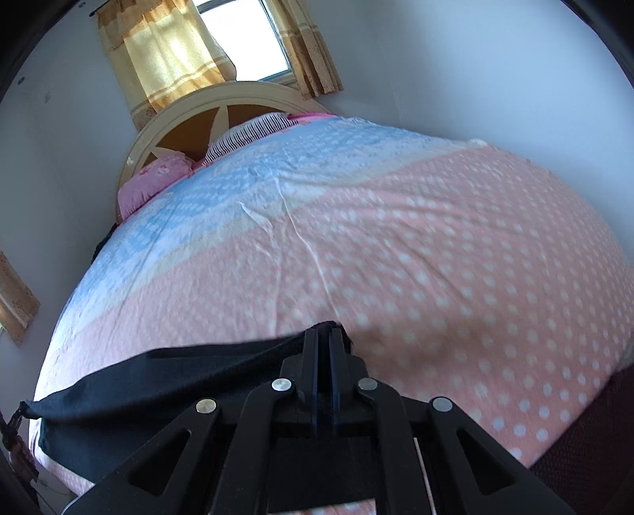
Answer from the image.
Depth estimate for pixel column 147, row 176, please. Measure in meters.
Approximately 1.16 m.
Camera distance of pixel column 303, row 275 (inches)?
Pixel column 303, row 275 sits about 10 in away.
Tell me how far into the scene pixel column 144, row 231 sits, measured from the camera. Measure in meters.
Roughly 0.75 m.
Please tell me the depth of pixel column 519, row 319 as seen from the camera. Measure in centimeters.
Depth: 14 cm.
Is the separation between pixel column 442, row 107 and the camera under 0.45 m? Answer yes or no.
No.
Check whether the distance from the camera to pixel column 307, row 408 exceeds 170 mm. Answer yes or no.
No.
